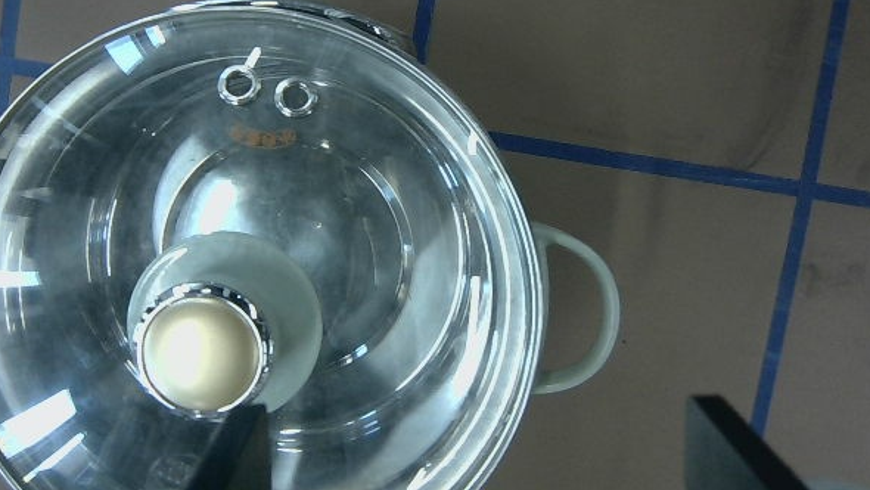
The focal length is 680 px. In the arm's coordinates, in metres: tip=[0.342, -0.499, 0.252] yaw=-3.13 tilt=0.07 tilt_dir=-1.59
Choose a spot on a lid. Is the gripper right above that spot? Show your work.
Lid: at (238, 182)
Where the gripper would land: (445, 270)
Error right in the image ~ -0.104 m
Error up in the image ~ 0.045 m
Image right, in the arm's axes = (cos(yaw), sin(yaw)) = (cos(-3.13), sin(-3.13)) = (-1.000, -0.012)
Image up, in the arm's axes = (-sin(yaw), cos(yaw)) = (0.012, -1.000)
Move = error right * image right + error up * image up = -0.104 * (-1.000, -0.012) + 0.045 * (0.012, -1.000) = (0.105, -0.044) m
New position = tip + move = (0.342, -0.499) + (0.105, -0.044) = (0.447, -0.543) m
Distance to move = sqrt(0.105**2 + (-0.044)**2) = 0.114 m
Lined up (within 0.02 m)? 0.114 >= 0.02, so no
